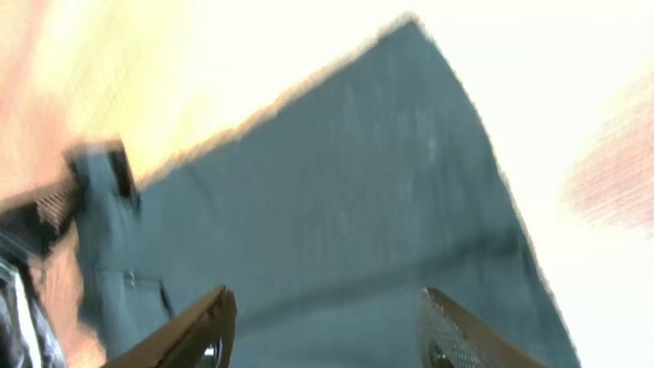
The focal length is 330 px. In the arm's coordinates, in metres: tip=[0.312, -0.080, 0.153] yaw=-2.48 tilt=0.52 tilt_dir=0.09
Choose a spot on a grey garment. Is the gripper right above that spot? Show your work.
Grey garment: at (343, 210)
Going straight down, the gripper lands at: (423, 200)
Offset right in the image ≈ -0.062 m
Offset up in the image ≈ -0.015 m
Image right, in the arm's axes = (cos(yaw), sin(yaw)) = (cos(-2.48), sin(-2.48)) = (-0.789, -0.614)
Image up, in the arm's axes = (-sin(yaw), cos(yaw)) = (0.614, -0.789)
Move = offset right × image right + offset up × image up = -0.062 × (-0.789, -0.614) + (-0.015) × (0.614, -0.789) = (0.040, 0.050) m
Target = tip + move = (0.312, -0.080) + (0.040, 0.050) = (0.352, -0.030) m
Length of the move = √(0.040² + 0.050²) = 0.064 m
Lined up (within 0.02 m)? 0.064 ≥ 0.02, so no
